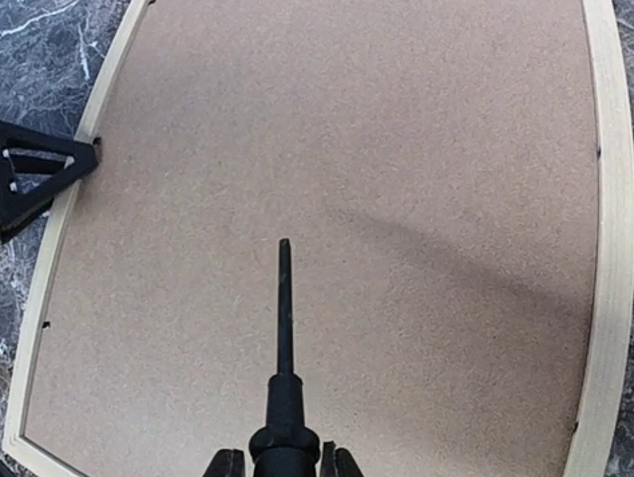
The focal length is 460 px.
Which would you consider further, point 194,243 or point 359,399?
point 194,243

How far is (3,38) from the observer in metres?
0.428

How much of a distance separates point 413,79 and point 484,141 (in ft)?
0.167

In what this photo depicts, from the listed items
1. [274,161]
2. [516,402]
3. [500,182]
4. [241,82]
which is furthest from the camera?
[241,82]

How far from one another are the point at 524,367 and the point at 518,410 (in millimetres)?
19

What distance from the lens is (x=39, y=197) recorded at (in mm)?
233

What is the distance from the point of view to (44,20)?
0.401 m

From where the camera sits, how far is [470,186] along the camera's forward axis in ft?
0.675

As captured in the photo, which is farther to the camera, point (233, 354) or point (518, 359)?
point (233, 354)

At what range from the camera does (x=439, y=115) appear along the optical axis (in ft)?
0.719

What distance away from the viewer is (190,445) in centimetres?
21.1

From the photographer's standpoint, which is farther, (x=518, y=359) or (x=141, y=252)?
(x=141, y=252)

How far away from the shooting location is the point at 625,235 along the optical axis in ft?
0.585

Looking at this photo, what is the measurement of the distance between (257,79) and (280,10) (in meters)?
0.055

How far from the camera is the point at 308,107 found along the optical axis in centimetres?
24.2

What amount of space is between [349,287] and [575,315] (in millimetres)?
105

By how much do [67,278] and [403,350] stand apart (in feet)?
0.692

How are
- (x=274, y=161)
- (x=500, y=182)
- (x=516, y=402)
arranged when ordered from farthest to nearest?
1. (x=274, y=161)
2. (x=500, y=182)
3. (x=516, y=402)

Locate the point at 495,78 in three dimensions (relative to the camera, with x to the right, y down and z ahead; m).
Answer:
(0.093, -0.081, 0.215)

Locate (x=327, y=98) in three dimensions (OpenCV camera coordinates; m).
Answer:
(0.006, -0.075, 0.241)

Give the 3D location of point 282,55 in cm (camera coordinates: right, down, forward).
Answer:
(-1.9, -10.8, 25.7)

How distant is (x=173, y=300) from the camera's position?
0.236 meters

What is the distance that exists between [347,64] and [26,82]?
34.1 centimetres
